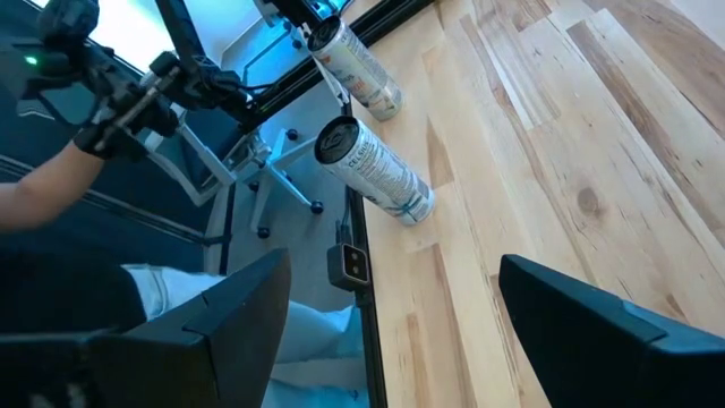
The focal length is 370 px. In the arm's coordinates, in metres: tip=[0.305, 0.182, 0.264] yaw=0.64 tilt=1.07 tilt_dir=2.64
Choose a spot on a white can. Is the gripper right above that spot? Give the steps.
White can: pixel (354, 153)
Going straight down, the gripper lands at: (588, 374)
Gap right in the picture ~ -0.118 m
Gap up in the picture ~ 0.183 m
Picture right, in the arm's axes = (cos(yaw), sin(yaw)) = (cos(0.64), sin(0.64)) = (0.802, 0.597)
Picture up, in the arm's axes = (-sin(yaw), cos(yaw)) = (-0.597, 0.802)
Move = gap right * picture right + gap up * picture up = -0.118 * (0.802, 0.597) + 0.183 * (-0.597, 0.802) = (-0.204, 0.076) m
Target = tip + move = (0.305, 0.182) + (-0.204, 0.076) = (0.101, 0.258) m
Distance to move = sqrt((-0.204)**2 + 0.076**2) = 0.218 m
Lined up (within 0.02 m)? 0.218 >= 0.02, so no
